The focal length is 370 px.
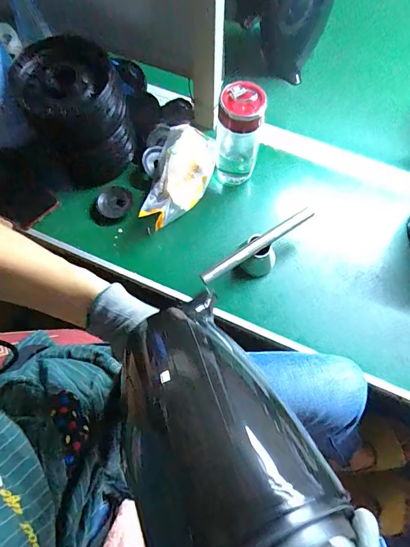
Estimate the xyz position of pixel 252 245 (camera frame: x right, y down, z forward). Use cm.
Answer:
(7.0, -4.2, 55.0)

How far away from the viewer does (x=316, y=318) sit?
583 millimetres

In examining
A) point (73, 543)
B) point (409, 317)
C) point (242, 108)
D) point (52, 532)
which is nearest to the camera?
point (52, 532)

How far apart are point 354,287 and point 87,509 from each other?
1.532 feet

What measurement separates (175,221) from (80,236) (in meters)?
0.16

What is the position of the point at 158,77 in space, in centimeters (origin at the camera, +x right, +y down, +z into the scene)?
(-8.9, -37.9, 70.3)

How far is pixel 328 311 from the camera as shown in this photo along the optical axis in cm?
58.5

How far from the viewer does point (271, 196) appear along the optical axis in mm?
660

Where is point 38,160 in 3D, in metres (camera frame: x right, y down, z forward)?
(-0.325, -0.222, 0.721)

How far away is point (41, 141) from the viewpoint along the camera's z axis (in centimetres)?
67.0

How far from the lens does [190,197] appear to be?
61.8 centimetres

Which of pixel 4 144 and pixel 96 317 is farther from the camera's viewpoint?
pixel 4 144

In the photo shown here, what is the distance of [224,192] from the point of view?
665mm

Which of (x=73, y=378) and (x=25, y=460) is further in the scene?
(x=73, y=378)

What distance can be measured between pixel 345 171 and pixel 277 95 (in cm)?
26.1

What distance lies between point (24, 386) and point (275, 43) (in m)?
0.72

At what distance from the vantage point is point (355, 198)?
26.00 inches

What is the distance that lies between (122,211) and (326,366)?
400 millimetres

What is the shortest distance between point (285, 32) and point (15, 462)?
0.78m

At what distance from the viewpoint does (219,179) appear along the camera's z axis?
0.66 m

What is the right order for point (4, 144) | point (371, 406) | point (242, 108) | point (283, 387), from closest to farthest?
point (283, 387) → point (242, 108) → point (4, 144) → point (371, 406)

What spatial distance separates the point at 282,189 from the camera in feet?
2.16

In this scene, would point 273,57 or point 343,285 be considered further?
point 273,57
